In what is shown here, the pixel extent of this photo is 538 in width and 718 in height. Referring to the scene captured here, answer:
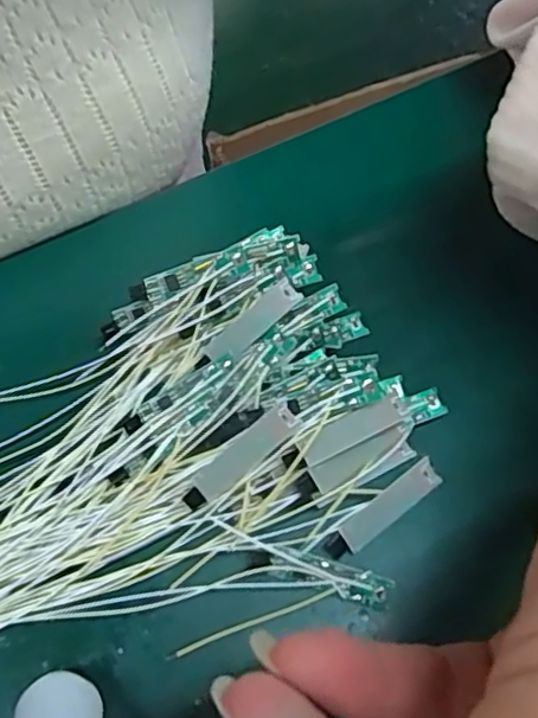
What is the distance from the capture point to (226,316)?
20.8cm

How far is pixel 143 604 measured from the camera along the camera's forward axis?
18.5cm

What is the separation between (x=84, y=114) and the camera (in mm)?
209

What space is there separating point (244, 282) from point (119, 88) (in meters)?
0.072

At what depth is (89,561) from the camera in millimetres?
183

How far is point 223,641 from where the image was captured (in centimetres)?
18.4

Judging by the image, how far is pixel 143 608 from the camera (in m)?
0.185

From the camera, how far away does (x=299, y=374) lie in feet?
0.655

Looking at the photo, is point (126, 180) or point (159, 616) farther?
point (126, 180)

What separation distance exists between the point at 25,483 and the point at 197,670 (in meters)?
0.066

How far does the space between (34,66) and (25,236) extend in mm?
56

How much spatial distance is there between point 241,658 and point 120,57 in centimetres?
17.1

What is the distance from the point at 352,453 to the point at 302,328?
41mm

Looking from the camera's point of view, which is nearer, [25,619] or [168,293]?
[25,619]

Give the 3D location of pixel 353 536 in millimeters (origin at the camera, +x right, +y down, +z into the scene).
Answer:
(22, 47, 192)

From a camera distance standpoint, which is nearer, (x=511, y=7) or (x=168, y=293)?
(x=168, y=293)

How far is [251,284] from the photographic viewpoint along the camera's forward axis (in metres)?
0.204

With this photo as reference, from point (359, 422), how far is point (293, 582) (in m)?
0.046

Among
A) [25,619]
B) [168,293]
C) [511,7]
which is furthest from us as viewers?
[511,7]

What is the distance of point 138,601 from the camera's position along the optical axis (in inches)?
7.31

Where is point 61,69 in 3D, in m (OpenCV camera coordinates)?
(-0.060, -0.083, 0.198)

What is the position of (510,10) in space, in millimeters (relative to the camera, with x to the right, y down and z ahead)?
(77, -113, 233)

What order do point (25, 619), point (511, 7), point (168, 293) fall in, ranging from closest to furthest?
point (25, 619), point (168, 293), point (511, 7)
